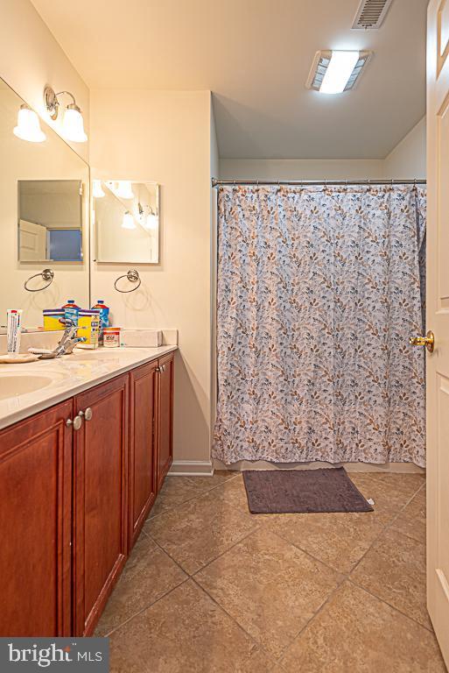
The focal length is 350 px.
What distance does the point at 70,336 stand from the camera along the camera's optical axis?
1649 millimetres

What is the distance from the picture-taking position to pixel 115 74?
2.15 metres

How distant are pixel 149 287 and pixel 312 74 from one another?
1.63m

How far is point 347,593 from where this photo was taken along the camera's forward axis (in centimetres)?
132

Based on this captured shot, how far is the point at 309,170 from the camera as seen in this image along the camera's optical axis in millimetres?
3242

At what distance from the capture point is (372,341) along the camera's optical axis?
2.38m

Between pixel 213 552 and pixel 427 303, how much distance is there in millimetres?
1351

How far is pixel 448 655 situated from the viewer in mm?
998

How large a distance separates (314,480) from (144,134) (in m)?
2.52

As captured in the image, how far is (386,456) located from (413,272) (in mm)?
1259

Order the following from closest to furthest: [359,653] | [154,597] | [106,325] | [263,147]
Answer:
[359,653] → [154,597] → [106,325] → [263,147]

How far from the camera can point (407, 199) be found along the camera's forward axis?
91.6 inches

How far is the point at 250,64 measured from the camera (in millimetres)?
2029

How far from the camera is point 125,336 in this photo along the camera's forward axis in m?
2.18

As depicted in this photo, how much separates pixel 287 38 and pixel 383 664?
8.78 feet

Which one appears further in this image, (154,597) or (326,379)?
(326,379)

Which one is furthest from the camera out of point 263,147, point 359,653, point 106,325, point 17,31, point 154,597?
point 263,147

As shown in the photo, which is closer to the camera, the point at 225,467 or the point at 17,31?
the point at 17,31

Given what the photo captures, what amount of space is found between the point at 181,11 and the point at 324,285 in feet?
5.43

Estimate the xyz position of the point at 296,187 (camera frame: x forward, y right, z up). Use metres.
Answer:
(2.40, 0.49, 1.02)

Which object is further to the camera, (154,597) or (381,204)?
(381,204)

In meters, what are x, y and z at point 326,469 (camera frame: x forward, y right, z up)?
(2.44, 0.71, -0.92)

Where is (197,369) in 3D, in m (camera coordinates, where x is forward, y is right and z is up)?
(2.36, -0.18, -0.22)
